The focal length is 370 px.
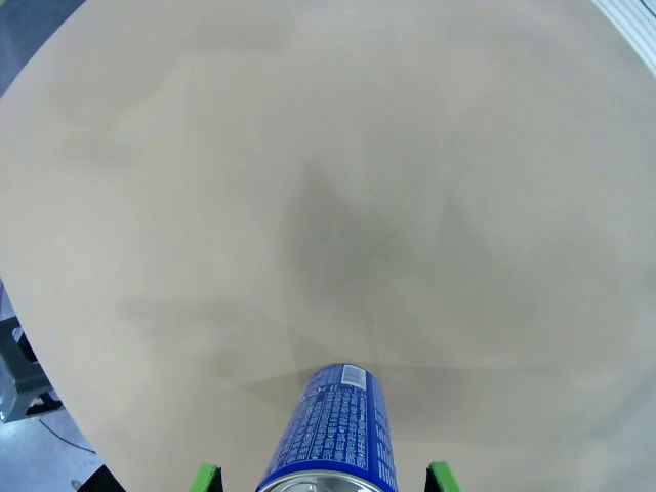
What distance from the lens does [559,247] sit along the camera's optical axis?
0.699 feet

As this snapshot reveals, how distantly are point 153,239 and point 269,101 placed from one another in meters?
0.120

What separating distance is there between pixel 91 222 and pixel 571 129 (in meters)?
0.339

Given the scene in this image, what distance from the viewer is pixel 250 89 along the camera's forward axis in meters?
0.206

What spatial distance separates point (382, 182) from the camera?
214 mm

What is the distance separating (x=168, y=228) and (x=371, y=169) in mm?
137

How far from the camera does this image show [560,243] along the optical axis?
8.36 inches

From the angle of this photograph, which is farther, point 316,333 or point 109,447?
point 109,447

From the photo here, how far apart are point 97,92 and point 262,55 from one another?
0.126 metres

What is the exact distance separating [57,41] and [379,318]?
0.328 meters

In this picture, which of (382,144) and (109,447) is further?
(109,447)

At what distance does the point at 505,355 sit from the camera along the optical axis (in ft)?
0.777

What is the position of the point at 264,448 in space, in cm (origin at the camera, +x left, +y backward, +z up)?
(5.2, -27.7, -16.4)

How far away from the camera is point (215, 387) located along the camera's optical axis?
0.864ft

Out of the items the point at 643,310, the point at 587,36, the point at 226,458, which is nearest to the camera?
the point at 587,36

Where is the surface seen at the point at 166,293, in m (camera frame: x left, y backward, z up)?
(0.114, -0.245, -0.030)

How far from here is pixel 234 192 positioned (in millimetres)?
223

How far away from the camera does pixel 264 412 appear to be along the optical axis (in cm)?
26.5

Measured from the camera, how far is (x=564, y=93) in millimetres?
188

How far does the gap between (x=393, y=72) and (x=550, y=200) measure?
12.7 cm

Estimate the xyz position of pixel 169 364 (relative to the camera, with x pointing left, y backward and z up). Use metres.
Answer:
(0.122, -0.262, -0.087)

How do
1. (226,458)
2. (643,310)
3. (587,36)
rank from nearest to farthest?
(587,36)
(643,310)
(226,458)

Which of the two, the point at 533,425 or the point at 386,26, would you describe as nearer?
the point at 386,26
